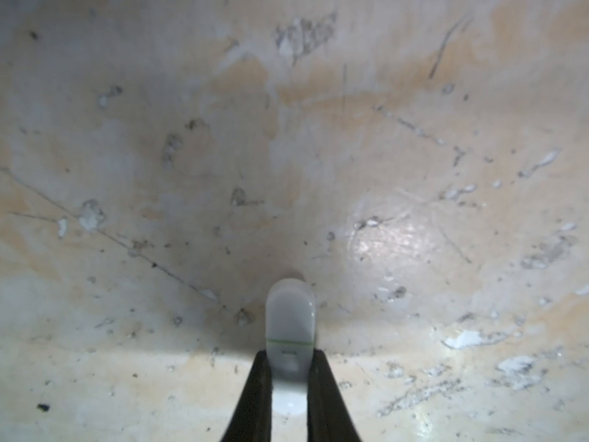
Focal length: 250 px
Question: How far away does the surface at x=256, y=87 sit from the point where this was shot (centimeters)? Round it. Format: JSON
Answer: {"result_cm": 6}

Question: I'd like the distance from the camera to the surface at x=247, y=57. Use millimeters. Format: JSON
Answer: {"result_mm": 61}

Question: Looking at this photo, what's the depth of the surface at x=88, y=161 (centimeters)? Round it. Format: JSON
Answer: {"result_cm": 7}

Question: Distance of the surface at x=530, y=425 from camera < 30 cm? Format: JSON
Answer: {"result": true}

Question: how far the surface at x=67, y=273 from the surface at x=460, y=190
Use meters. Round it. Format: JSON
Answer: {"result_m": 0.13}

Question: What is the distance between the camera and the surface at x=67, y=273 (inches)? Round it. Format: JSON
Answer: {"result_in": 3}

